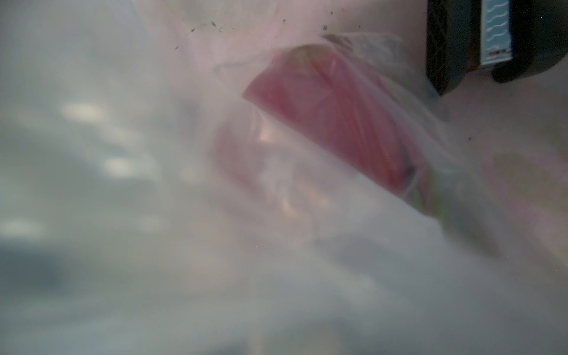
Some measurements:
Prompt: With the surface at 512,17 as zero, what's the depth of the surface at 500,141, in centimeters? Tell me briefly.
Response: Something like 2.5 cm.

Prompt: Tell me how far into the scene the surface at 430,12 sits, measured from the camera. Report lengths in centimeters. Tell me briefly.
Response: 10.8 cm.

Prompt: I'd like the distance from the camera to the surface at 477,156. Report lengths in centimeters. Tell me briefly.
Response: 11.7 cm from the camera.

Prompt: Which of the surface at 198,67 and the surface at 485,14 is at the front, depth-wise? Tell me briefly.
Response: The surface at 485,14 is closer.

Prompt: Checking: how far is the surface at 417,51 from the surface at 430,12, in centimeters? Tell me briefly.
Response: I get 1.7 cm.

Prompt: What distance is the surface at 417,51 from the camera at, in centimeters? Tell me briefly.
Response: 11.9 cm from the camera.

